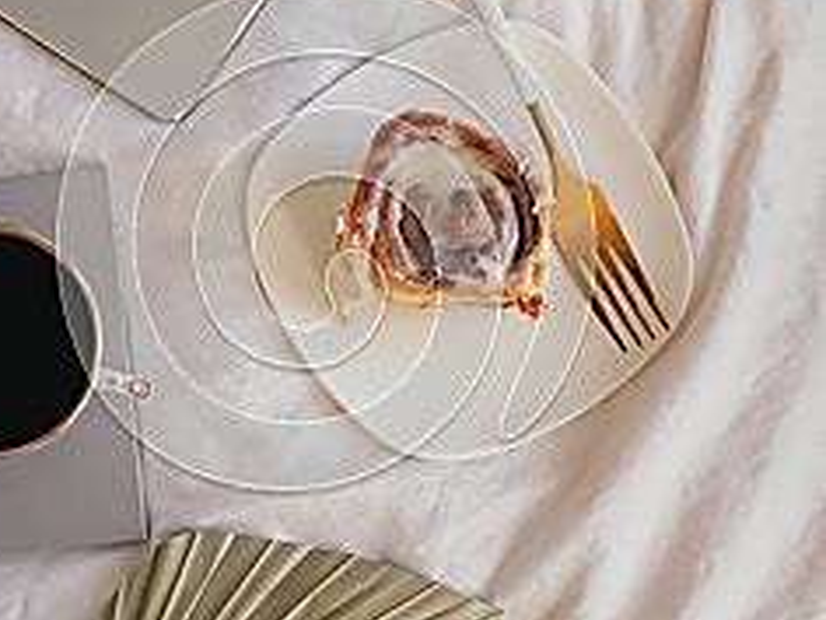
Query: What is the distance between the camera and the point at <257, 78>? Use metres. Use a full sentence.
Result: The image puts the point at <257, 78> at a depth of 1.62 metres.
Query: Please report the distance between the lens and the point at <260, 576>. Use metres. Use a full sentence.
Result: Looking through the camera, the point at <260, 576> is about 1.59 metres away.
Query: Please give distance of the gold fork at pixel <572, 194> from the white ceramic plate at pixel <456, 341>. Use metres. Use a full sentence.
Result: Measured in 3D, the distance from the gold fork at pixel <572, 194> to the white ceramic plate at pixel <456, 341> is 0.07 metres.
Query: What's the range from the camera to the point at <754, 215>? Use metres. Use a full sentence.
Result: Looking through the camera, the point at <754, 215> is about 1.61 metres away.
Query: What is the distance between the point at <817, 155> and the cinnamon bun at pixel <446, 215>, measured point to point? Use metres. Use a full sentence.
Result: The distance separating the point at <817, 155> and the cinnamon bun at pixel <446, 215> is roughly 0.15 metres.
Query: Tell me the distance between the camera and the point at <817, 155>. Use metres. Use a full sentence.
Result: From where the picture was taken, the point at <817, 155> is about 1.61 metres away.
